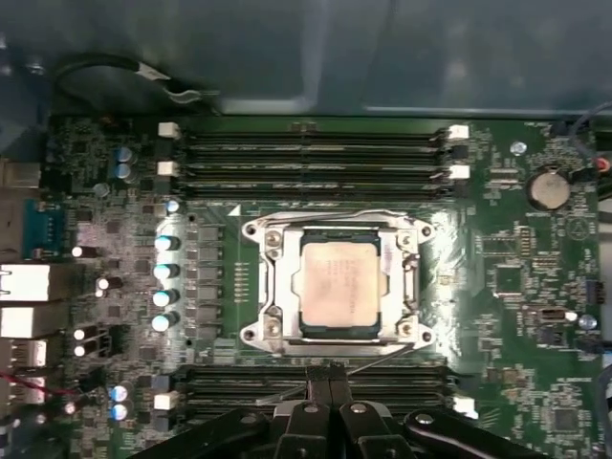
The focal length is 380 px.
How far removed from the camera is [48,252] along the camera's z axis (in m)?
0.198

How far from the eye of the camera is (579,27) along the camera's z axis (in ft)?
0.425

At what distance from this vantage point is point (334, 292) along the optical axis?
0.194 meters

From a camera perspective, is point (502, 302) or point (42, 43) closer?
point (42, 43)

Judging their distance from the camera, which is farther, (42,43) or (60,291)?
(60,291)

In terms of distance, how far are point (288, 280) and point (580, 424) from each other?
0.173 metres

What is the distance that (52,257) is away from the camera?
0.656 ft

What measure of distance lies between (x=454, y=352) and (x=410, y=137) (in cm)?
11.7

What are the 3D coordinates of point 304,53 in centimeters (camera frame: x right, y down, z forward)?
(0.0, -7.2, 15.1)

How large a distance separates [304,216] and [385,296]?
2.34 inches

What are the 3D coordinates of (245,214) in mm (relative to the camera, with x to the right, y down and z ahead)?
(-32, -10, 204)

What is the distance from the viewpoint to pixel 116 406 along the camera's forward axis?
0.622 ft

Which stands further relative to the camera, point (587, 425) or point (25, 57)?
point (587, 425)

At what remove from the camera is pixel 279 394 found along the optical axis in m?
0.196

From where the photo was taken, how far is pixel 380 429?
0.098 m

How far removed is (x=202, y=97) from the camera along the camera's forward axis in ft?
0.629

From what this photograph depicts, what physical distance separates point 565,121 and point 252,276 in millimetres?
190

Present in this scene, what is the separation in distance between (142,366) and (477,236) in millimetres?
192

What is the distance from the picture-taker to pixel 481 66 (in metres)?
0.157

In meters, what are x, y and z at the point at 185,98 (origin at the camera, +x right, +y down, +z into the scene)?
(-0.059, -0.067, 0.189)

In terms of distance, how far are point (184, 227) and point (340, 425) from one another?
0.134 metres
